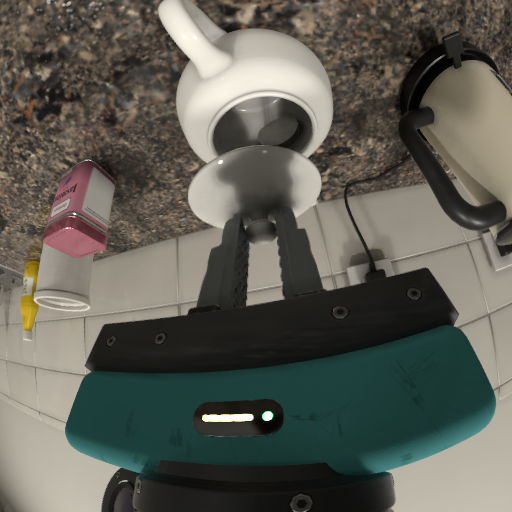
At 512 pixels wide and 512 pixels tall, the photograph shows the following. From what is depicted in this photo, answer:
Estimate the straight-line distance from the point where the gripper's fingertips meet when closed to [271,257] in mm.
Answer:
316

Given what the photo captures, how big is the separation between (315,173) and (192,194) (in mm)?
73

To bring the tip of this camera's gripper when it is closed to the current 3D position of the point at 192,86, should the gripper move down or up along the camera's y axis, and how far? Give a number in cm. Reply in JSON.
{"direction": "up", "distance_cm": 10.2}

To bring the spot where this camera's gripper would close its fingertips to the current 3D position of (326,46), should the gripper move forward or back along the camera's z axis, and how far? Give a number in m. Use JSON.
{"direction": "forward", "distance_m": 0.036}

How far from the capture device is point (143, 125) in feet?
0.842

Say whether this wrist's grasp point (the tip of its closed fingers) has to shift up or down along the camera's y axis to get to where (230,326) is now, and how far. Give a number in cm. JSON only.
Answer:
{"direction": "down", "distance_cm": 3.7}

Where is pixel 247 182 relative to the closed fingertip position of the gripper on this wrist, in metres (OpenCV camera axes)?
(-0.008, -0.021, -0.024)

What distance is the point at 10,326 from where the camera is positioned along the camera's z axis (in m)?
0.618

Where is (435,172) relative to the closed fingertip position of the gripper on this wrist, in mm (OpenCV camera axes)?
(166, -61, 31)

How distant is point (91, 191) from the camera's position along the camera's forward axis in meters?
0.276

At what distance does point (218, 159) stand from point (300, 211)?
0.072 m

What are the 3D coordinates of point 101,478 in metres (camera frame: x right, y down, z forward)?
(-0.404, 0.582, 0.368)

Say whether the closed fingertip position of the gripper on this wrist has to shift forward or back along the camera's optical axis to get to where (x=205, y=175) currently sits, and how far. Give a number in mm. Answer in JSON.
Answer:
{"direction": "back", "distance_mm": 25}

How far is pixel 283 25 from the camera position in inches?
6.51

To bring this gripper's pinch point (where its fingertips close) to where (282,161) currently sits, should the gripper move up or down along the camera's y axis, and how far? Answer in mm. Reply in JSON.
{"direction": "up", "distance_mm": 31}

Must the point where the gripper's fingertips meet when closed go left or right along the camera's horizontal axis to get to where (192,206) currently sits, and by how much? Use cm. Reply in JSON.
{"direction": "left", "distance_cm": 4.4}

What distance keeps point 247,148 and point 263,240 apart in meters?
0.054

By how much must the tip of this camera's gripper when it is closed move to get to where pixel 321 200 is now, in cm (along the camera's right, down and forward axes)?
(12.8, -9.3, 32.7)

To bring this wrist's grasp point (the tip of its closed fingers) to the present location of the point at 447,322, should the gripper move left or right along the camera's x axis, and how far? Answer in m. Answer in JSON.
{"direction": "right", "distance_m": 0.043}

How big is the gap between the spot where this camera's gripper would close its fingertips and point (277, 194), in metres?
0.024
